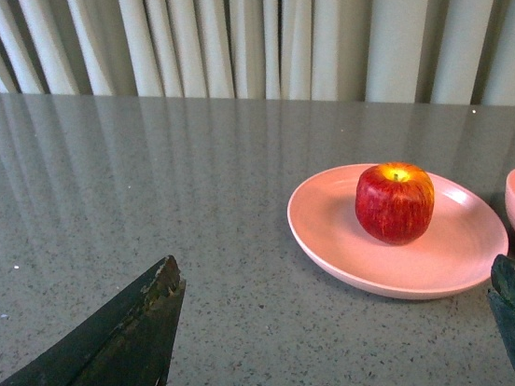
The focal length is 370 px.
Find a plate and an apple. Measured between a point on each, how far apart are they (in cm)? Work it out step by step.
Plate: at (448, 261), depth: about 32.2 cm
Apple: at (394, 190), depth: about 30.5 cm
Difference in the image plane: about 8.1 cm
Depth difference = 32.2 - 30.5 = 1.7 cm
Straight-line distance = sqrt(difference in the image plane^2 + depth difference^2) = sqrt(8.1^2 + 1.7^2) = 8.3 cm
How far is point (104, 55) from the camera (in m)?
0.693
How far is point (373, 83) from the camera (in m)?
0.728
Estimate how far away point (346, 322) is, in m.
0.269
